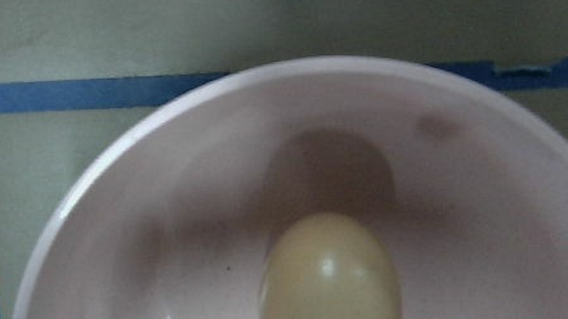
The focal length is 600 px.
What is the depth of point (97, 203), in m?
0.148
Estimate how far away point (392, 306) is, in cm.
17.2
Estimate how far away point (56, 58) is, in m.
0.192
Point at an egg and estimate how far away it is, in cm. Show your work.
Position in the image: (330, 290)
Opposite edges: (259, 308), (399, 308)
Apparent size = 399 - 259 = 140 px
Physical size ≈ 4.1 cm
Depth = focal length × physical size / apparent size = 600 × 4.1 / 140 = 17.6 cm
